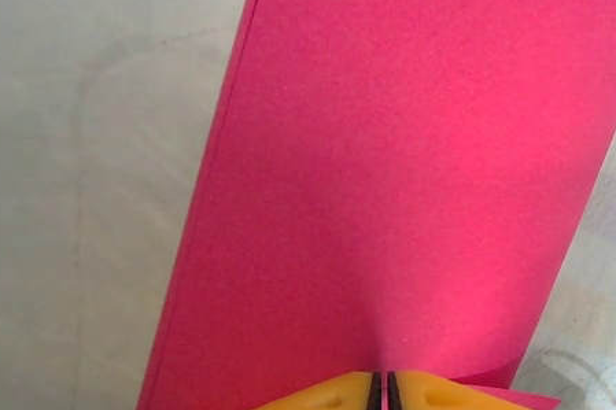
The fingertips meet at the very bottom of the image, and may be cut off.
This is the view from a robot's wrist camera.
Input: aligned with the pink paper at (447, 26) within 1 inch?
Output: No.
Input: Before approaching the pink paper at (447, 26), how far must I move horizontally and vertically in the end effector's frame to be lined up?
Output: Right 0.4 inches, up 2.4 inches.
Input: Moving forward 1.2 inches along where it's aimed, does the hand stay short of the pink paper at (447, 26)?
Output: No.
